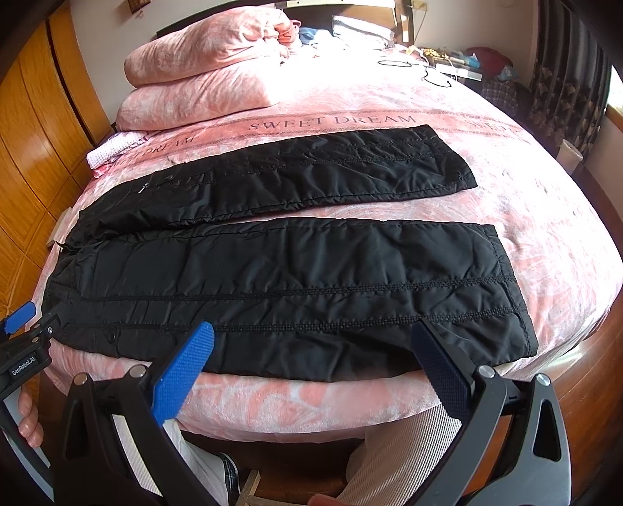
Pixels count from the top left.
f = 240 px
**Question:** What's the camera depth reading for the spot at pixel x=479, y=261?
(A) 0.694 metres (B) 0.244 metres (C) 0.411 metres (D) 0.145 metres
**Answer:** B

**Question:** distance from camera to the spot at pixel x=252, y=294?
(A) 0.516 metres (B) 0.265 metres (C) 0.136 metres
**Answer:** B

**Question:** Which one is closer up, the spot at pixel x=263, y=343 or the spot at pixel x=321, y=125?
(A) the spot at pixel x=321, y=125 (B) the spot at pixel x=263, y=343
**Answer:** B

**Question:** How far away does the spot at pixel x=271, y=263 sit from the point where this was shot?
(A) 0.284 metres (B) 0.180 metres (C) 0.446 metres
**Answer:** A

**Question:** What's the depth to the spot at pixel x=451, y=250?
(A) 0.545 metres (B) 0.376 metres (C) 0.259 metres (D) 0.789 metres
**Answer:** C

